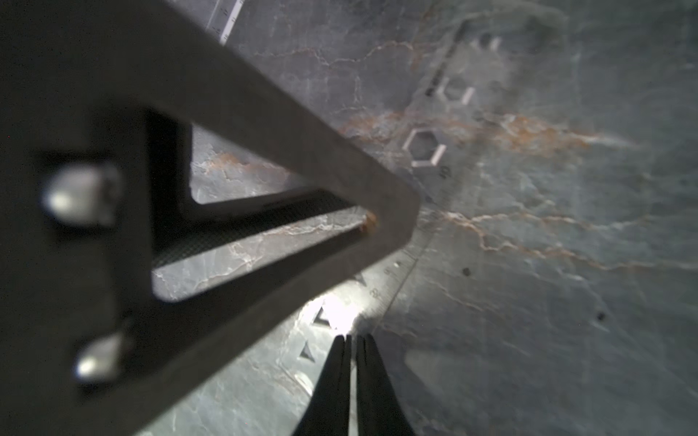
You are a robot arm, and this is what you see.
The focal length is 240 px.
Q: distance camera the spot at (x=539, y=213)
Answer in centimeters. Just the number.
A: 7.7
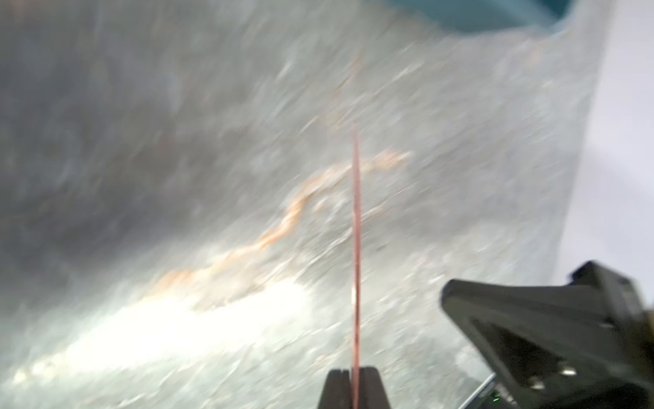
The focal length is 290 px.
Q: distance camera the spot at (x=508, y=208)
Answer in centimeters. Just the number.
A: 33.3
